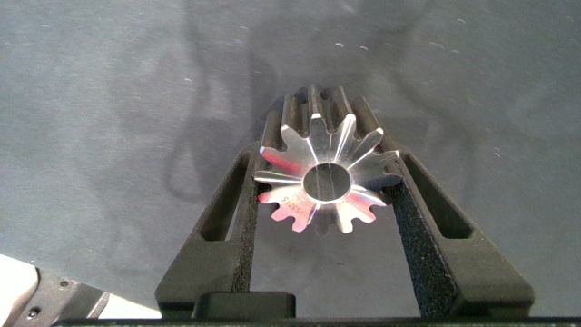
Can you see whether the larger gear seen at <320, 177> or the surface at <518, 135> is farther from the camera? Return JSON. Answer: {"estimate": "surface at <518, 135>"}
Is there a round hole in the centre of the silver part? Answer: Yes, there is.
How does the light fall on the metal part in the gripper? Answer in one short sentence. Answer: Its front face catches the light and shines brightly, with some reddish patches.
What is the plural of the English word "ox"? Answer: Oxen
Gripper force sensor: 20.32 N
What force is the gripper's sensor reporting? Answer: The gripper's sensor reports a force of 20.32 N.
What distance separates the surface at <320, 43> from the camera (metres)? Return JSON. Answer: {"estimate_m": 0.111}
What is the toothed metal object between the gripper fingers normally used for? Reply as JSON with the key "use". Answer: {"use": "transmitting rotation and torque between machine parts"}
